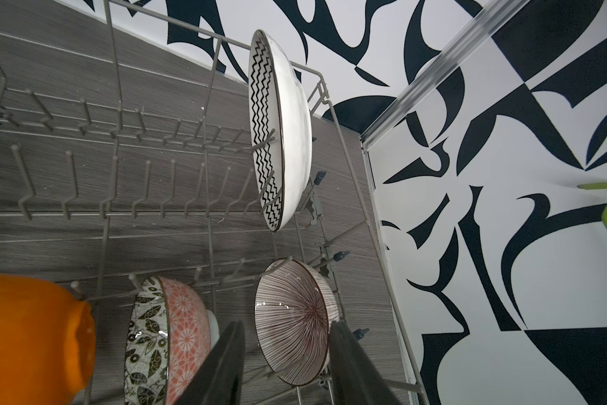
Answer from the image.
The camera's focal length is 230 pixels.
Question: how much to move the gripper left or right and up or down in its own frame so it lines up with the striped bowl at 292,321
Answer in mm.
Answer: left 1 mm; down 143 mm

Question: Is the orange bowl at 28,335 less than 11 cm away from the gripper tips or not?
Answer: no

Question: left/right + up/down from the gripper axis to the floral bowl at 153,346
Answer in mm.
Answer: left 143 mm; down 142 mm

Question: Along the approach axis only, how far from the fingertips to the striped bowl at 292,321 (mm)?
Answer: 115 mm

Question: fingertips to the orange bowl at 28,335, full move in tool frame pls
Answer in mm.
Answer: left 154 mm; down 37 mm; forward 24 mm

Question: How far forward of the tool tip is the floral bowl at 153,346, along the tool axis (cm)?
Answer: 8.6 cm

